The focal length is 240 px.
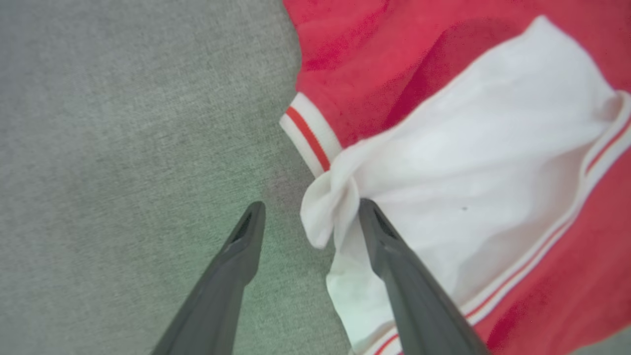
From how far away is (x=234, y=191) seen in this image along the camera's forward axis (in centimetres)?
13.6

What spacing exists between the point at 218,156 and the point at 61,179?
3.92 inches

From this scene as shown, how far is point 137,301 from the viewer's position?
5.44 inches

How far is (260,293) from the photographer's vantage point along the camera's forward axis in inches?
5.35

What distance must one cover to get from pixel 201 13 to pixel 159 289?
162mm

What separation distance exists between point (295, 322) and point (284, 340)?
0.042ft

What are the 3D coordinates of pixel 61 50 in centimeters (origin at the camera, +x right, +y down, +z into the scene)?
(-15.7, -7.5, 14.3)

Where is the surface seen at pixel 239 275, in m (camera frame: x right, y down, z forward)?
(-0.023, 0.033, 0.077)

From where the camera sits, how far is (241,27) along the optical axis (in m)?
0.138

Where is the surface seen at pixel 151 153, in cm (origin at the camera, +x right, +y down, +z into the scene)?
(-9.2, -1.0, 13.8)

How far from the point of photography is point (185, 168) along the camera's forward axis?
137mm

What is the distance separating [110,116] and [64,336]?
141mm

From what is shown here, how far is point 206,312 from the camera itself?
60mm

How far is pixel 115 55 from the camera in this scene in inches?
5.54

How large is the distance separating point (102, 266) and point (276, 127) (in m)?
0.132

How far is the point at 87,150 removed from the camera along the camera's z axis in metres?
0.141

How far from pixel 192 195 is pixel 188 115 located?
0.151 feet

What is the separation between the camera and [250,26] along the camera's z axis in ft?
0.453
